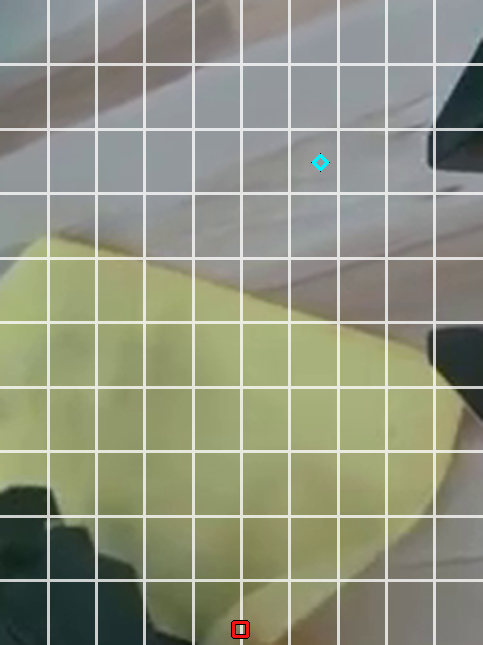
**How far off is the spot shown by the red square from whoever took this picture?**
about 38.6 centimeters

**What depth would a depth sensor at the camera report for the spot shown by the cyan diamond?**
about 37.3 centimeters

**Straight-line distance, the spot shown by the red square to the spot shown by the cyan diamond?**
about 19.4 centimeters

